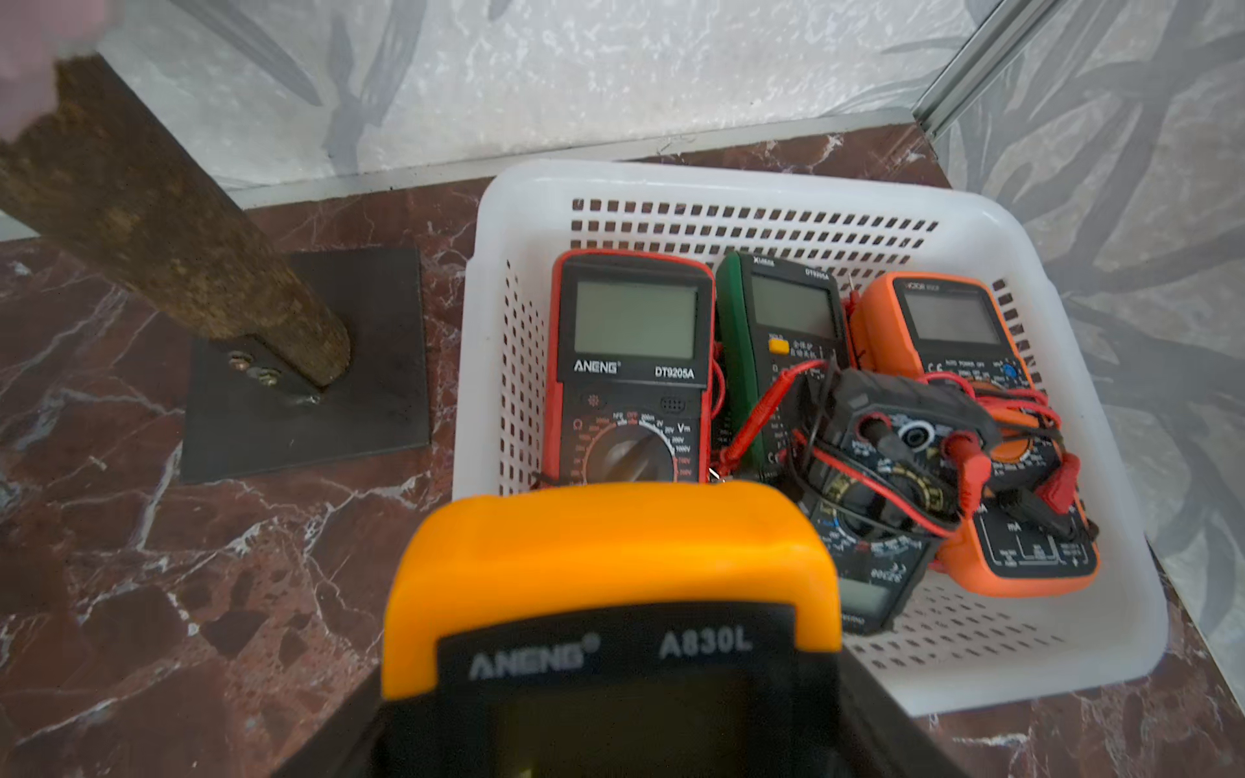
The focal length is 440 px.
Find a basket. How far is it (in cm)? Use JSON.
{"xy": [970, 649], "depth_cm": 21.7}
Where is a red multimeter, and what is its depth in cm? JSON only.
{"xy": [629, 303], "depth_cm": 22.4}
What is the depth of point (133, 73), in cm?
26.2
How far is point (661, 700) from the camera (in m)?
0.06
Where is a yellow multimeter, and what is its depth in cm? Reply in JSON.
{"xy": [611, 625], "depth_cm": 6.2}
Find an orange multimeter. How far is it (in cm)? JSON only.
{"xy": [927, 319], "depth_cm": 25.9}
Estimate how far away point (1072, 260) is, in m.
0.42
